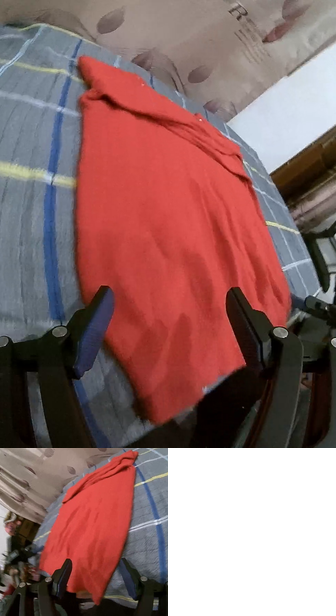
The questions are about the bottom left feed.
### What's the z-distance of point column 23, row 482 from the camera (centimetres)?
Looks like 67.3 centimetres.

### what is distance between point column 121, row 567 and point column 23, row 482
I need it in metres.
approx 0.984 metres

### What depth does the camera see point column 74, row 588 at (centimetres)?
About 14.3 centimetres from the camera.

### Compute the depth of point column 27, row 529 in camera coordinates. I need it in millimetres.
Around 1150 millimetres.

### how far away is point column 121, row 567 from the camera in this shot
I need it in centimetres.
9.7 centimetres, roughly.

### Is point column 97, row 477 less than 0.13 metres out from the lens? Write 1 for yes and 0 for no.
0

